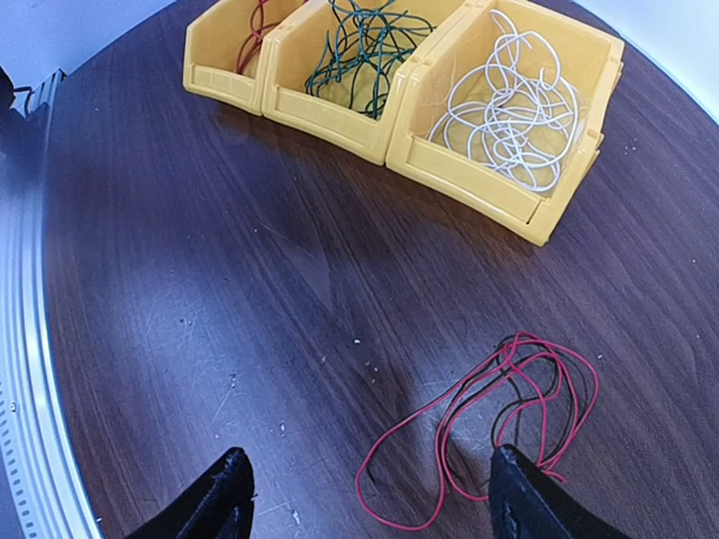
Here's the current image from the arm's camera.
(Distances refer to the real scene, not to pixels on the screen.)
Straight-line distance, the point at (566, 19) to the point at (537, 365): 26 cm.
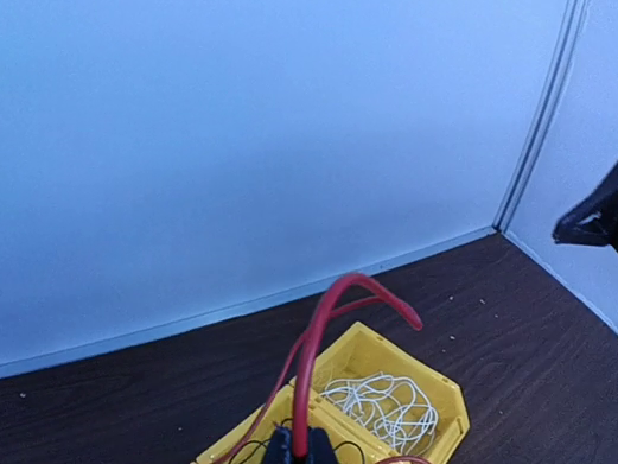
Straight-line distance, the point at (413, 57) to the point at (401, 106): 7 cm.
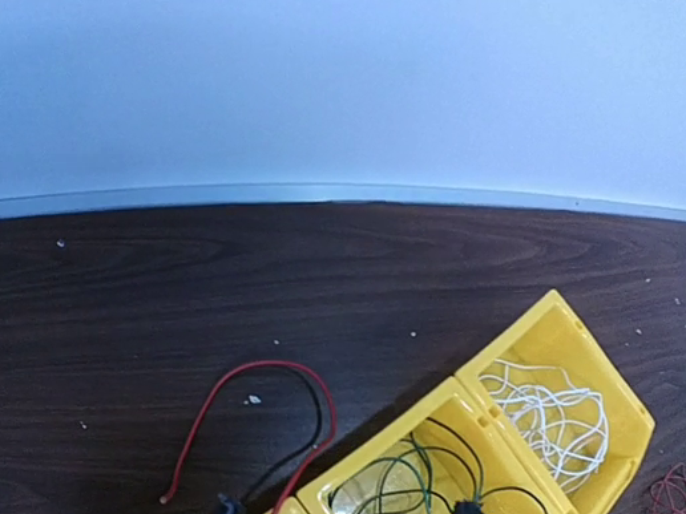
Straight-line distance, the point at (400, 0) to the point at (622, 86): 25 cm.
